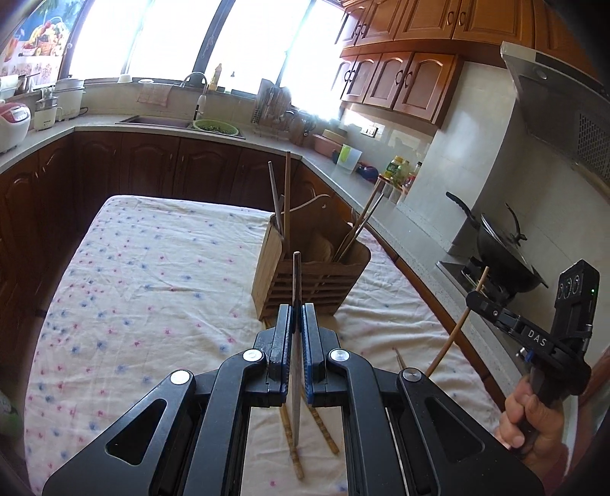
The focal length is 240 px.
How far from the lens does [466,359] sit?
39.5 cm

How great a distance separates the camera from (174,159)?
1.09 m

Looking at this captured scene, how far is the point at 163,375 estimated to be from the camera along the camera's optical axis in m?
0.21

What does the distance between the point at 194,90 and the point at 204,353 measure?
1731 millimetres

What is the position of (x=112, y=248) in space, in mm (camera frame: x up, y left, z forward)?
(3, 323, 330)

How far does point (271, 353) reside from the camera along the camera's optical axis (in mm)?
78

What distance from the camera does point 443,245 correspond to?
32.02 inches

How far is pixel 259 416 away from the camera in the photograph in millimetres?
216

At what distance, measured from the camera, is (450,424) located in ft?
0.14

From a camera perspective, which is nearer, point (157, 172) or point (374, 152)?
point (157, 172)

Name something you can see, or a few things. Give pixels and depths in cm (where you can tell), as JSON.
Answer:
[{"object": "slatted wooden utensil holder", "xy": [311, 281], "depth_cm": 32.1}, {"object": "wok", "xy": [503, 256]}, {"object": "floral tablecloth", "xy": [152, 285], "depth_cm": 31.0}]

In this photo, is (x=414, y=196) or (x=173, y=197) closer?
(x=414, y=196)

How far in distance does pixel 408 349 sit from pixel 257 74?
201.8 cm

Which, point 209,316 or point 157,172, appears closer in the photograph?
point 209,316

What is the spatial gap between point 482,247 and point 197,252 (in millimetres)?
812

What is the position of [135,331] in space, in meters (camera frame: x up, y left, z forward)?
(-0.104, 0.203, 0.239)

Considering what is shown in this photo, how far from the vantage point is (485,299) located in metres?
0.17

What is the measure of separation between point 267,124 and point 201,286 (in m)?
1.46
